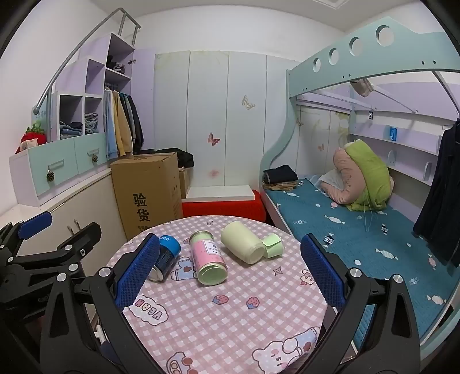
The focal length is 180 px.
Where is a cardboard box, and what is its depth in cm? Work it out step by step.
Position in the image: (184, 173)
Opposite edges: (185, 168), (185, 198)
Size in pixels = 198 - 168 = 30 px
Actual size ≈ 27.5 cm
Distance from the camera = focal length × actual size / size in pixels = 180 × 27.5 / 30 = 165.0 cm
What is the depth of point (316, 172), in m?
1.939
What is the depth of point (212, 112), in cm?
166.2
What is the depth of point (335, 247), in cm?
83.6
